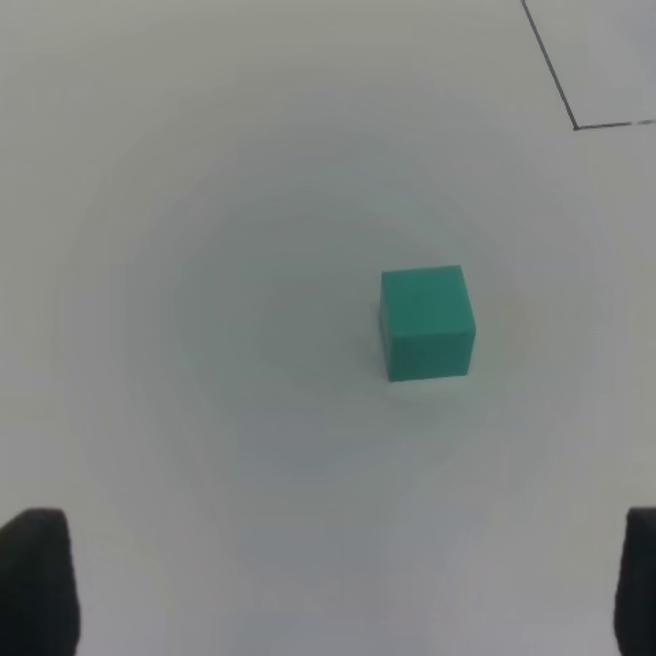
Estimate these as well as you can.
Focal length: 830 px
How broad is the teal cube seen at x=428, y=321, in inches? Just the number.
1.7
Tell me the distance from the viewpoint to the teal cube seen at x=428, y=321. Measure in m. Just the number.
0.394
